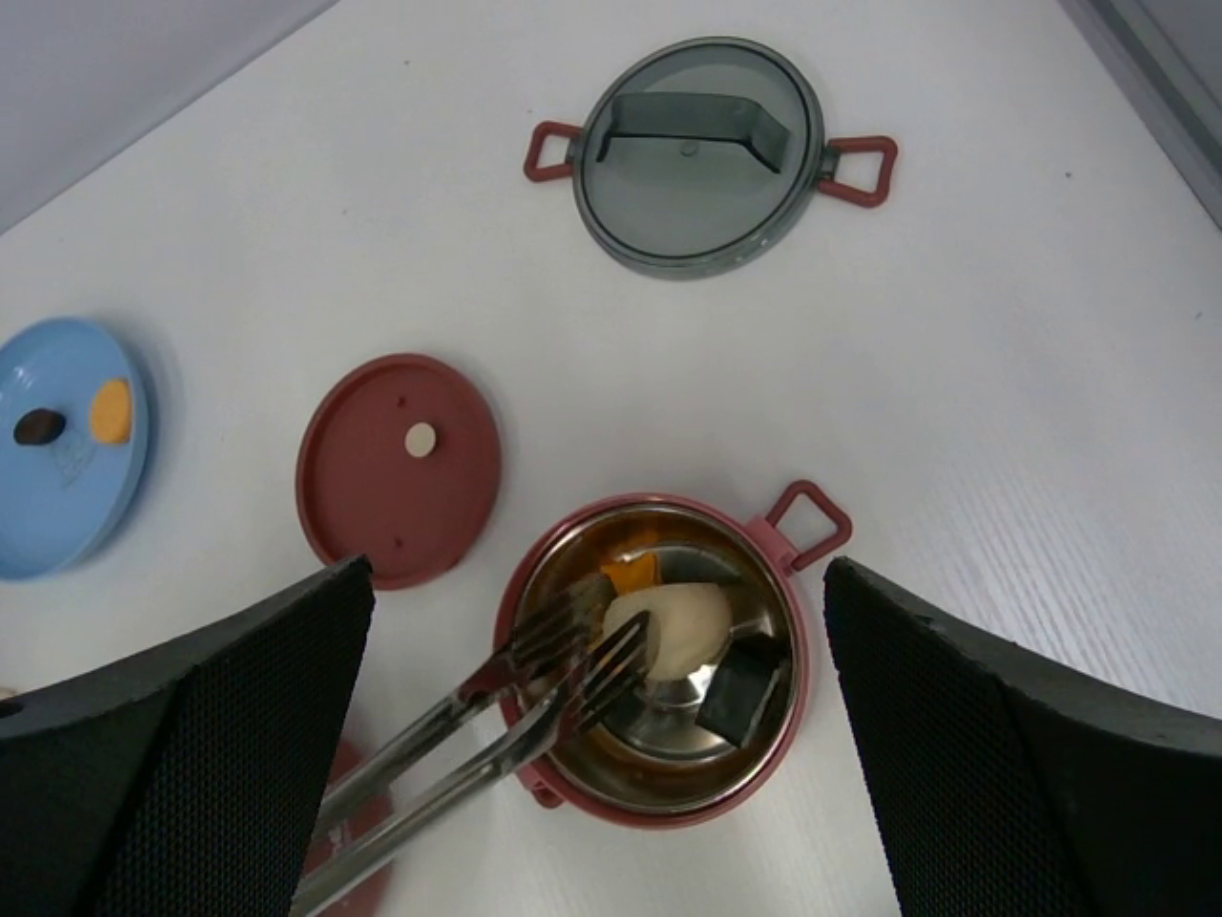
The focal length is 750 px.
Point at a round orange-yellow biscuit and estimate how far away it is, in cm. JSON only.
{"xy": [111, 402], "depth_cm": 53.8}
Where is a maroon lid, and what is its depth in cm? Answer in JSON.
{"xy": [401, 447], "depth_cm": 46.2}
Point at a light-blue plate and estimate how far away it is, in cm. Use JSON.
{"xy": [69, 488], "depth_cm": 55.4}
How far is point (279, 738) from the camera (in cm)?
10.7
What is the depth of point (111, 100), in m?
0.59
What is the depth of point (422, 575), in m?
0.43
